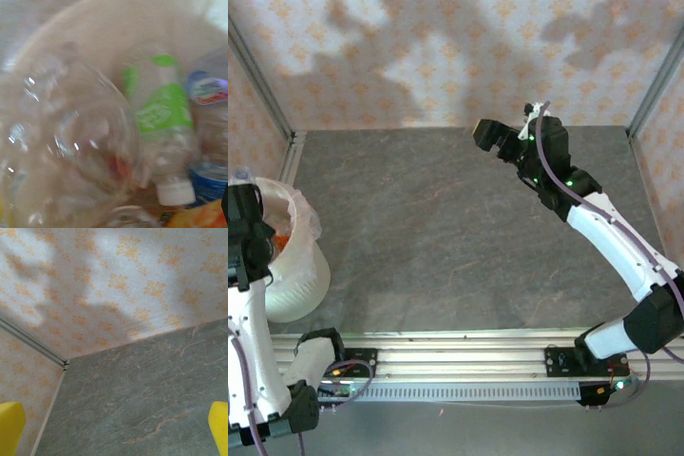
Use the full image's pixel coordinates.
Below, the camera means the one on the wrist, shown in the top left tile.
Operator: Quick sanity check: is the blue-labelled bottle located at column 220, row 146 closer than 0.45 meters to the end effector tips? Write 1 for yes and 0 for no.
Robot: 1
